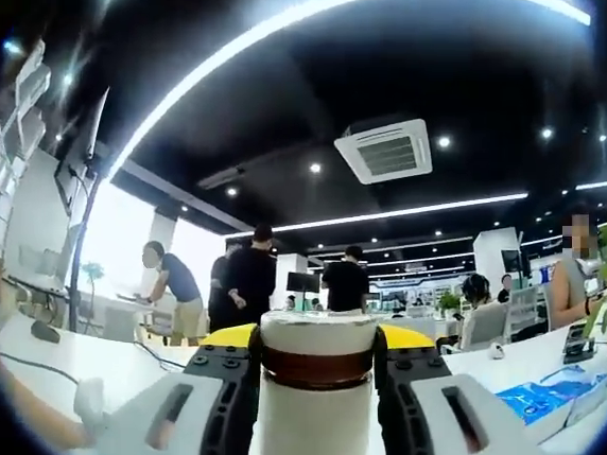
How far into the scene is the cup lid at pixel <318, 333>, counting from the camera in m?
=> about 0.1 m
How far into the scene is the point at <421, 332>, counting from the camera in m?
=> about 0.9 m
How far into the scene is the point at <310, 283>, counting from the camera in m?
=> about 3.8 m
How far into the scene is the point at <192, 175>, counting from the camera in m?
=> about 3.4 m
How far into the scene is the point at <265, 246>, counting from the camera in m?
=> about 2.1 m
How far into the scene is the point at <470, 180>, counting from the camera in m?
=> about 2.8 m
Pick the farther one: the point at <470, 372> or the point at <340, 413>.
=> the point at <470, 372>
